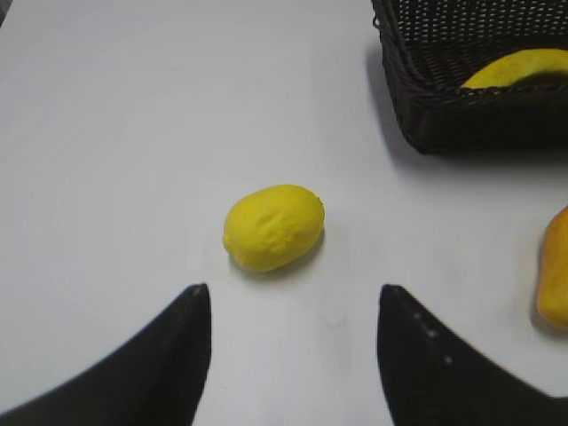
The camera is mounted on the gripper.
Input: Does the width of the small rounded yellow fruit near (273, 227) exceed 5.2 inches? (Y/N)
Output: N
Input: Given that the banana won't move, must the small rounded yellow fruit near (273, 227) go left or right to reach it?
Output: right
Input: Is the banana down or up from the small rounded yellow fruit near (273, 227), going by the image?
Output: up
